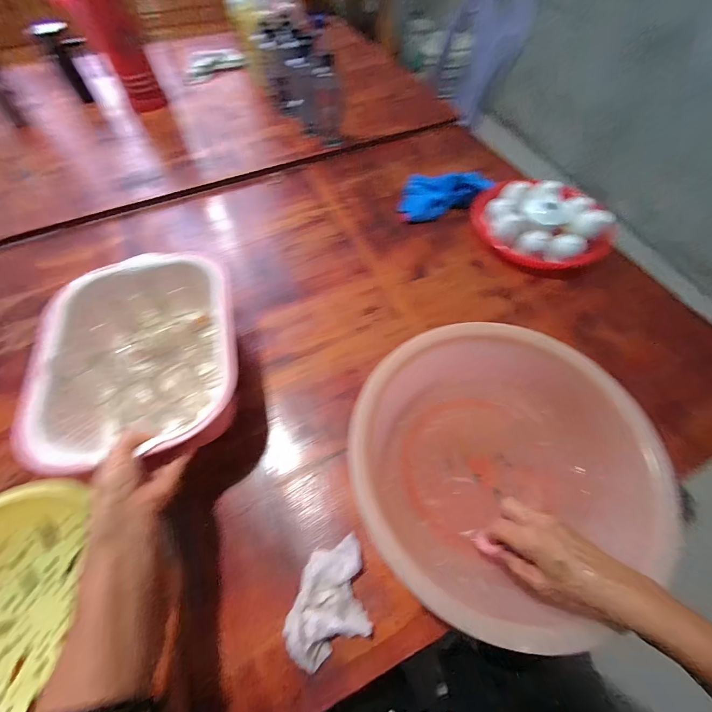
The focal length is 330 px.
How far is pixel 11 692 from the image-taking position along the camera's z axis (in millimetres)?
350

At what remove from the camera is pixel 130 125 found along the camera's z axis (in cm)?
100.4

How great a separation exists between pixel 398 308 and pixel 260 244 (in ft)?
1.02

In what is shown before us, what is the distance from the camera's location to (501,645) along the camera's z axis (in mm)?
281

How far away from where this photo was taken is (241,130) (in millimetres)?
900

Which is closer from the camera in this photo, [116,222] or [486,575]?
[486,575]

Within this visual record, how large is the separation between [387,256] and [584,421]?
1.399 feet

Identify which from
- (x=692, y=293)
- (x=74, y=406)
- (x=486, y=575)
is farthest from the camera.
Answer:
(x=692, y=293)

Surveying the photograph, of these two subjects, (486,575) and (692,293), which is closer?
(486,575)

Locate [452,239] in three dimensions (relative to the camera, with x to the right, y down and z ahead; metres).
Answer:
(0.191, -0.232, 0.659)

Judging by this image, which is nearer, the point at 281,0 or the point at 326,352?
the point at 326,352

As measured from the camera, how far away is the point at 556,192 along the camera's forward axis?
0.66 metres

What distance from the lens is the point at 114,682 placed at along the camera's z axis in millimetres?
244

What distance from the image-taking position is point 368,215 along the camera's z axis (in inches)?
28.10

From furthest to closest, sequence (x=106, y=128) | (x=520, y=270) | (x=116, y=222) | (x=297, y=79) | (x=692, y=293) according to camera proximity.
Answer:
(x=692, y=293) > (x=106, y=128) > (x=297, y=79) > (x=116, y=222) > (x=520, y=270)

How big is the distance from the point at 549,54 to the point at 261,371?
173.4 cm

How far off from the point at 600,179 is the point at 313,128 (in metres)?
1.25

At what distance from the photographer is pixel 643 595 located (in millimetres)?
267

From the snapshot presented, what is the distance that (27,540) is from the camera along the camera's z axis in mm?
403

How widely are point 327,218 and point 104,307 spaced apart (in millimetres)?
430

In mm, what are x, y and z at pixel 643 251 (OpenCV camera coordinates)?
(1139, -412, 1311)

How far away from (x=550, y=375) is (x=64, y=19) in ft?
4.64

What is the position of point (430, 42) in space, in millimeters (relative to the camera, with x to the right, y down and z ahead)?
(431, -1808, 1912)
